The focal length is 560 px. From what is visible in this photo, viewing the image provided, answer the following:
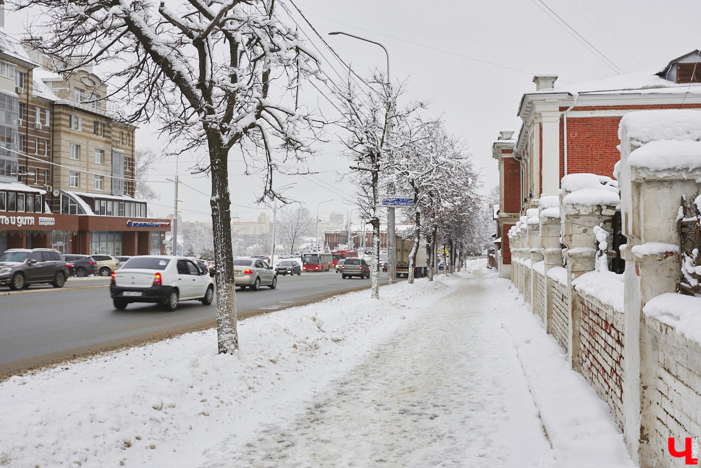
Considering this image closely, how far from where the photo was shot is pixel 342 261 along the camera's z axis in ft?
175

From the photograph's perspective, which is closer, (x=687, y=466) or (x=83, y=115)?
(x=687, y=466)

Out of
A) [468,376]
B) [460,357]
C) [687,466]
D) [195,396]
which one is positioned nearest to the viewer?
[687,466]

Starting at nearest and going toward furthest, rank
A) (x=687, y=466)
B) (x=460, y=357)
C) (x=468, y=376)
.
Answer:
(x=687, y=466), (x=468, y=376), (x=460, y=357)

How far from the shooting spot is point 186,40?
768 centimetres

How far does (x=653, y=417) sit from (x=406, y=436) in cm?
242

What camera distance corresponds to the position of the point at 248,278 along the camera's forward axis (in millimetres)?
25672

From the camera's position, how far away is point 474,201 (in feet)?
139

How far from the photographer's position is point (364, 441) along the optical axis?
5.21m

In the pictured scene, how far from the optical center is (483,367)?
28.5 ft

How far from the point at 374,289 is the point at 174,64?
1185 cm

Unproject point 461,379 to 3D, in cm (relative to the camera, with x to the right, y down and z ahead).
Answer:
(155, 203, 783)

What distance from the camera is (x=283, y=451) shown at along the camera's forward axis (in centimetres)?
501

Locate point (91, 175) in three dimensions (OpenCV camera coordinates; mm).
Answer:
(-24202, -5484, 52281)

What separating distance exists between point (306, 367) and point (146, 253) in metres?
53.2

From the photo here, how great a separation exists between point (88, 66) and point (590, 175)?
7.45 metres

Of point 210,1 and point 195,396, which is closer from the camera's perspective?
point 195,396

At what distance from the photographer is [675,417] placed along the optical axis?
10.3 ft

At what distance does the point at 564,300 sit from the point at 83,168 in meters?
52.0

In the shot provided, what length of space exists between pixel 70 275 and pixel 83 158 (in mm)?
19074

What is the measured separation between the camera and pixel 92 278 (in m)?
34.6

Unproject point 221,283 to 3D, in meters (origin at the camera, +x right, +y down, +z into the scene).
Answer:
(-1.85, 0.71, 8.05)

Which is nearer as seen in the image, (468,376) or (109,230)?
(468,376)
